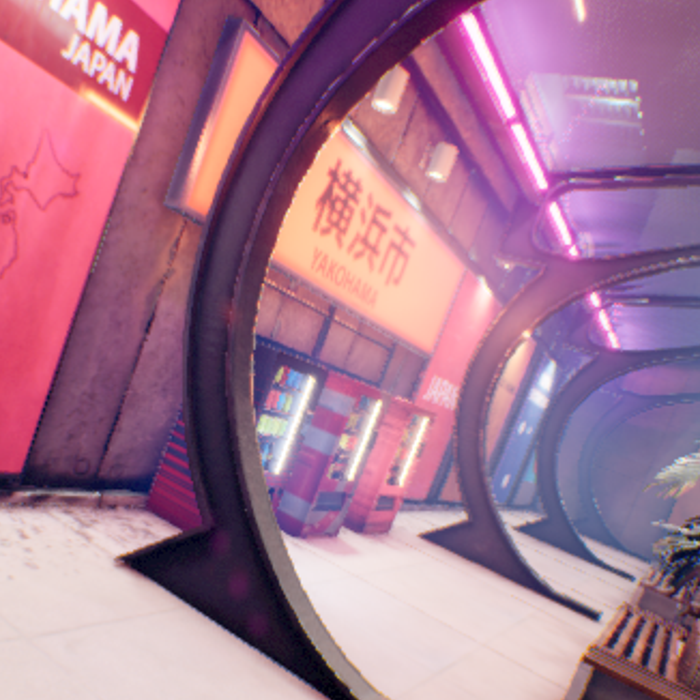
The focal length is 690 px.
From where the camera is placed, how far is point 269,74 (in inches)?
259

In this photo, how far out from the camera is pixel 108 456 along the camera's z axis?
6.47 m

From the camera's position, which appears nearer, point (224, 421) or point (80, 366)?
point (224, 421)

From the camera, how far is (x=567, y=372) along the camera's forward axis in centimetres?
2318

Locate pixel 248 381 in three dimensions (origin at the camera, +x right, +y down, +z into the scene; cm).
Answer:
(-80, 26, 522)

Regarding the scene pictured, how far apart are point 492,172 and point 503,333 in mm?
2647

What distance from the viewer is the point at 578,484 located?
24.2m

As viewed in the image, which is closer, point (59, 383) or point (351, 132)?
point (59, 383)

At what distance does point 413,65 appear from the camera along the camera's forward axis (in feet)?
29.6

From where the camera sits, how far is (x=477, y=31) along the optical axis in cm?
831

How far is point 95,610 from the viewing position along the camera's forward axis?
13.7 ft

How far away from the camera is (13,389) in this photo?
5.19 meters

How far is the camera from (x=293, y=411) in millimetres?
7423

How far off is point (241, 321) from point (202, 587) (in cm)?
202

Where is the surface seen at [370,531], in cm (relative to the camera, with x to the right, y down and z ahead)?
(28, 281, 1033)

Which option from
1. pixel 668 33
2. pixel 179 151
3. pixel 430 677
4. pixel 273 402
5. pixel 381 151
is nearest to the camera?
pixel 430 677

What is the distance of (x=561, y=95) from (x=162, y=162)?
1005 inches

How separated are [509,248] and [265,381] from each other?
664 centimetres

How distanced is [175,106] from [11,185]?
182cm

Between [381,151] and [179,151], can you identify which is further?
[381,151]

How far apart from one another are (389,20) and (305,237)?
9.66ft

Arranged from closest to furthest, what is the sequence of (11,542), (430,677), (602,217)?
(11,542) < (430,677) < (602,217)

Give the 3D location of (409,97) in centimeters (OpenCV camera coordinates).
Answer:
(68, -313, 934)
